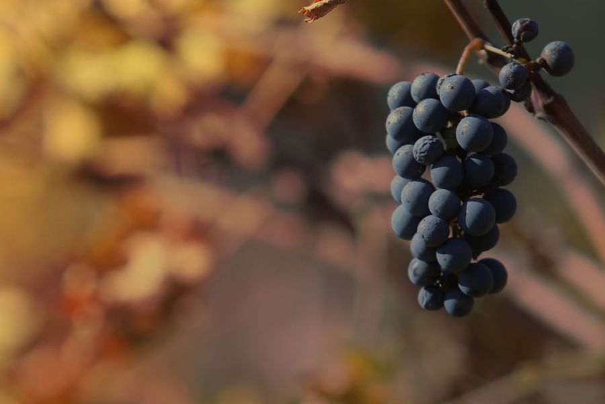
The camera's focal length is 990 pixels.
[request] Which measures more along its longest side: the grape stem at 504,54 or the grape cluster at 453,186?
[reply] The grape cluster
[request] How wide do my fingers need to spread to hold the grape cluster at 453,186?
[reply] About 4.7 cm
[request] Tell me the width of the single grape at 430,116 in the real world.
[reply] About 1.3 cm
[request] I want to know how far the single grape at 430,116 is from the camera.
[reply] About 36.3 cm
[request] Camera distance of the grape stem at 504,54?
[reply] About 35.6 cm
